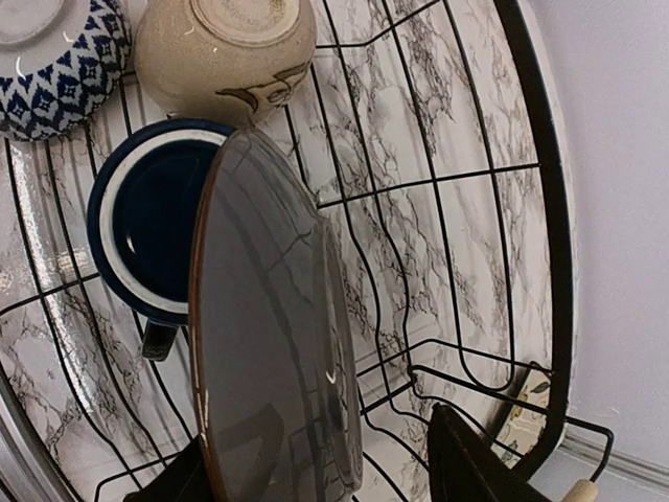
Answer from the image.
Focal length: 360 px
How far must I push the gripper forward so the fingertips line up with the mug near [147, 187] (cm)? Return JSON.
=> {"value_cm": 6}
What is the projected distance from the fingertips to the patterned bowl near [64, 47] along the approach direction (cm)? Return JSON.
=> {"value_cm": 9}
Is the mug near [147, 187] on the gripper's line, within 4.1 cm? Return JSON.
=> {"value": false}
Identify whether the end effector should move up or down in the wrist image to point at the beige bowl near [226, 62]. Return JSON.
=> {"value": "up"}
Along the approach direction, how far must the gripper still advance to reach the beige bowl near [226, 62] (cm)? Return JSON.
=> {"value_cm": 12}
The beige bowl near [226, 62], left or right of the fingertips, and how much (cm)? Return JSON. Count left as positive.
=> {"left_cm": 5}
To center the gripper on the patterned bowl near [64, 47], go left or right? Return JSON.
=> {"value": "left"}
